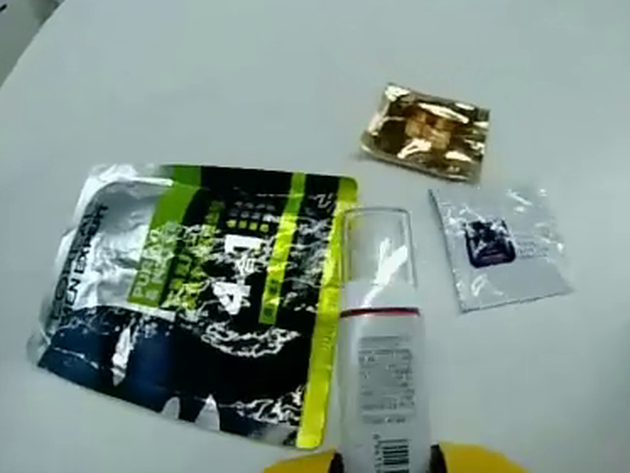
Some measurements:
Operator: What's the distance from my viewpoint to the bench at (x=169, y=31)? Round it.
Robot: 27 cm
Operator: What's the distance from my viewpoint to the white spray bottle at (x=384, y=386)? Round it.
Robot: 10 cm
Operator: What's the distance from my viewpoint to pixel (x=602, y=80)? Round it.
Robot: 22 cm
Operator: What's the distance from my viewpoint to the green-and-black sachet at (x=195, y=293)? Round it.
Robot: 15 cm
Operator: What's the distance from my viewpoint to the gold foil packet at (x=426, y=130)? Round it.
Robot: 18 cm
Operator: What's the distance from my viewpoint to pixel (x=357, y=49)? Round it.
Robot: 23 cm
